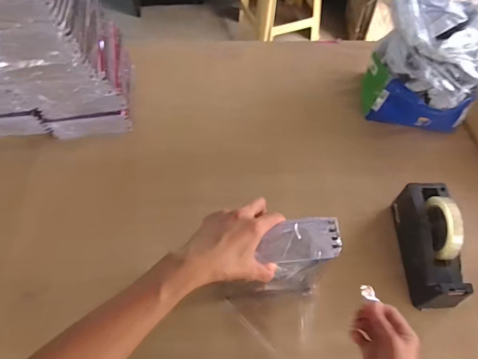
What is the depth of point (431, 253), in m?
0.559
